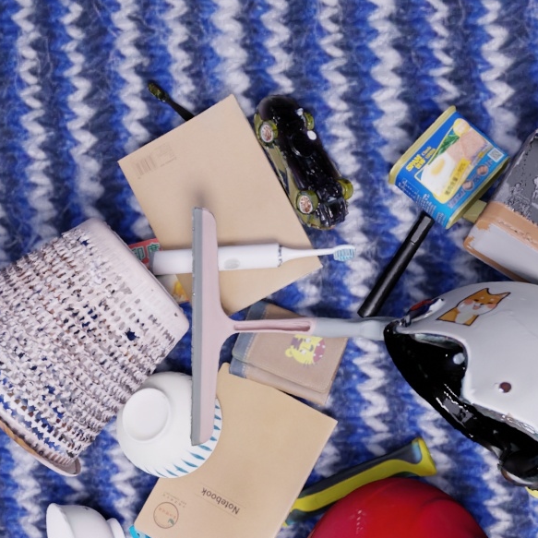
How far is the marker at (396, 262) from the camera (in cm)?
92.2
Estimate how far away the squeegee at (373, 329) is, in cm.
89.8
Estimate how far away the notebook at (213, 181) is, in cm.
92.2
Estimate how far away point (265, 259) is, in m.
0.887
